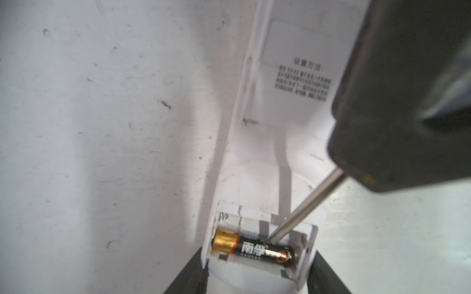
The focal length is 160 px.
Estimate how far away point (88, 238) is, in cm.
9.3
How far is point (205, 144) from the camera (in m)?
0.09
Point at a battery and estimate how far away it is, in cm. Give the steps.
Location: (229, 242)
Edge pixels: (213, 239), (294, 256)
Size in the image = sqrt((294 - 213)**2 + (256 - 239)**2) = 83 px
Real size ~ 3.9 cm
Depth = focal length * real size / size in the image = 160 * 3.9 / 83 = 7.5 cm
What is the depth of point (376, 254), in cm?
9.5
